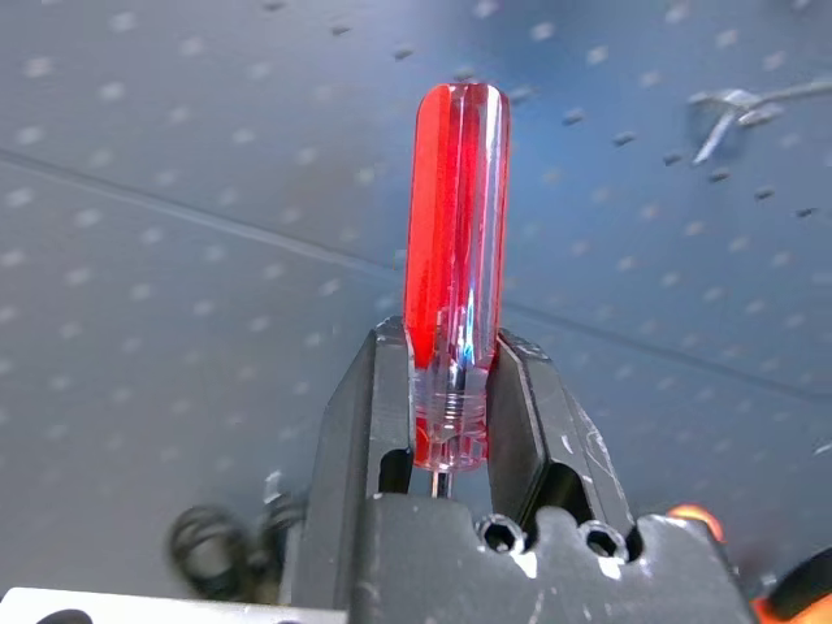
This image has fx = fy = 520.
The z-distance from the camera to the slim red-handled screwdriver is 4.5 in.
The slim red-handled screwdriver is approximately 0.9 in in width.
The actual length of the slim red-handled screwdriver is close to 3.5 in.
